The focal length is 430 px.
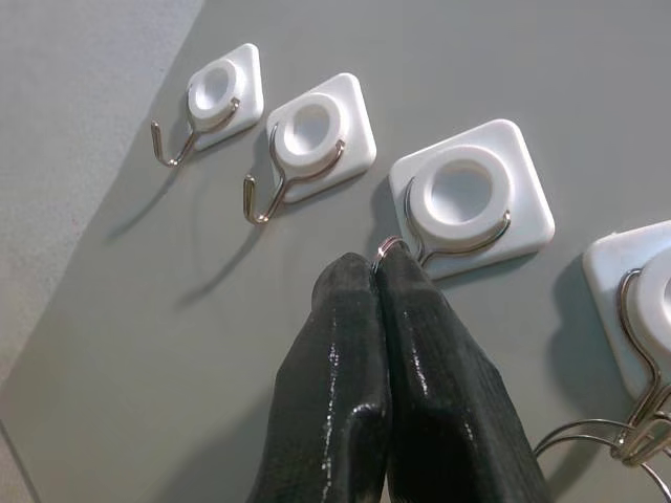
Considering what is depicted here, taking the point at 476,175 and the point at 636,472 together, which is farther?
the point at 476,175

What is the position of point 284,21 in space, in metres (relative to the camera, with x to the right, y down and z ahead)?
(-0.022, -0.094, 0.177)

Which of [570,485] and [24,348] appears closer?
[570,485]

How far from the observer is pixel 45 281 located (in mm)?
218

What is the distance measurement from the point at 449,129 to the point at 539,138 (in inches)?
1.02

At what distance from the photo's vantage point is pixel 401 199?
0.132 m

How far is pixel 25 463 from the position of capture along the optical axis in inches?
7.47

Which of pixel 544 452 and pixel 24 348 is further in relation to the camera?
pixel 24 348

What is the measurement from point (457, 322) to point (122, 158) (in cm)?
19.7

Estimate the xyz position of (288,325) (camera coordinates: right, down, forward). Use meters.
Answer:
(-0.016, 0.026, 0.141)

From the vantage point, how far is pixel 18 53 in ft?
0.983

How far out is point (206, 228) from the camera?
0.170 metres

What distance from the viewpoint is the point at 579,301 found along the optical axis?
104mm

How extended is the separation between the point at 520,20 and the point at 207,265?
13.5 cm

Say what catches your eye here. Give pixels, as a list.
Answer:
- silver key ring (384, 249)

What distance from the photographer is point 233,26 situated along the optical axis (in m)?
0.193

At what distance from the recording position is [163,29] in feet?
0.729

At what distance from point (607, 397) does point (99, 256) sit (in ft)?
0.676
